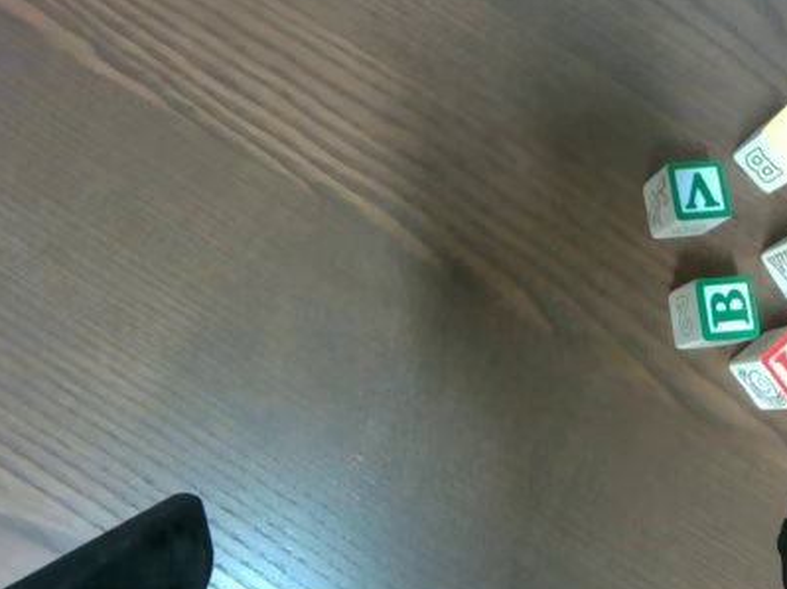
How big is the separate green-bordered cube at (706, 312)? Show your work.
Real size ≈ 4.0 cm
Opposite edges: (671, 317), (755, 306)
Apparent size = sqrt((755 - 671)^2 + (317 - 306)^2) = 85 px
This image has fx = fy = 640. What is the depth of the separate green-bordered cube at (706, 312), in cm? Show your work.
Depth = focal length * real size / apparent size = 640 * 4.0 / 85 = 30.1 cm
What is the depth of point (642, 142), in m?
0.35
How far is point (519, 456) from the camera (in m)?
0.31
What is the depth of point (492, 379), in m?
0.31
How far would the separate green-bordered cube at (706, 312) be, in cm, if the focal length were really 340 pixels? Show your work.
Depth = focal length * real size / apparent size = 340 * 4.0 / 85 = 16.0 cm
